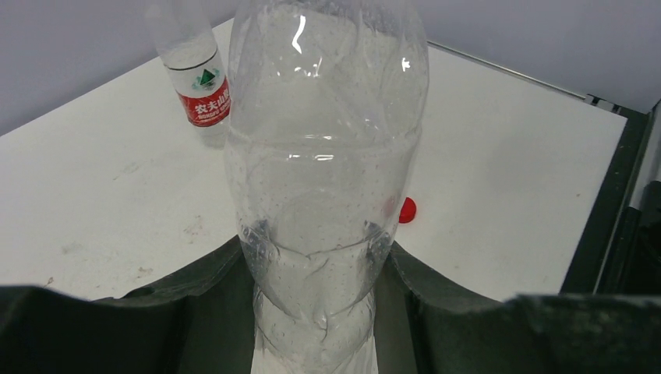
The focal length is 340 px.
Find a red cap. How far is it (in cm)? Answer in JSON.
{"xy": [407, 214], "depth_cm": 38.7}
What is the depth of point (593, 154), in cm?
45.1
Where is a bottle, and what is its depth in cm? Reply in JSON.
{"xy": [178, 21], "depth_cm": 33.4}
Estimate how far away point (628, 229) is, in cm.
37.7
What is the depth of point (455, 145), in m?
0.464
